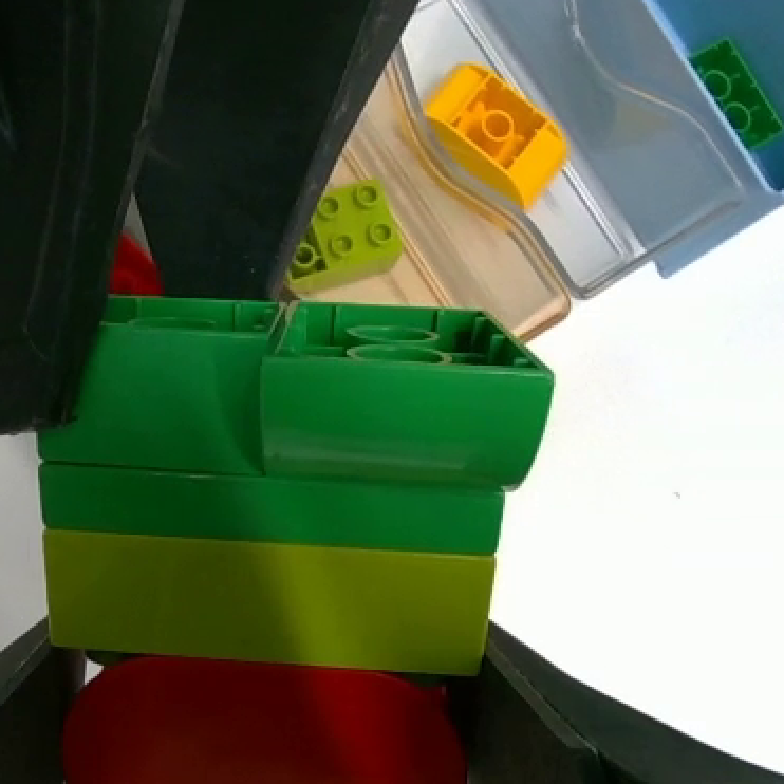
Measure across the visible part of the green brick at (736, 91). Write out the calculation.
Physical size ≈ 4.8 cm
Endpoints: (709, 46), (768, 143)
Size in the image = √((768 − 709)² + (143 − 46)²) = 114 px
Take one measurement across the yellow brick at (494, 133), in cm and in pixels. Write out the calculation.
Physical size ≈ 6.1 cm
Endpoints: (436, 84), (551, 181)
Size in the image = √((551 − 436)² + (181 − 84)²) = 150 px
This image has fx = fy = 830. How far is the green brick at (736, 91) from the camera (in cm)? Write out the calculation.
Distance = focal length × physical size ÷ size in the image = 830 × 4.8 ÷ 114 = 34.9 cm
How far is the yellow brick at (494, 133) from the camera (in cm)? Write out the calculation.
Distance = focal length × physical size ÷ size in the image = 830 × 6.1 ÷ 150 = 33.8 cm
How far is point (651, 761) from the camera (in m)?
0.081
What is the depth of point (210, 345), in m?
0.104
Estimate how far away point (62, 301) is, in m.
0.095
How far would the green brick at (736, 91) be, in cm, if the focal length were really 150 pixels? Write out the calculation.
Distance = focal length × physical size ÷ size in the image = 150 × 4.8 ÷ 114 = 6.3 cm
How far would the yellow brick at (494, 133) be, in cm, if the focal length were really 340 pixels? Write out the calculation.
Distance = focal length × physical size ÷ size in the image = 340 × 6.1 ÷ 150 = 13.8 cm
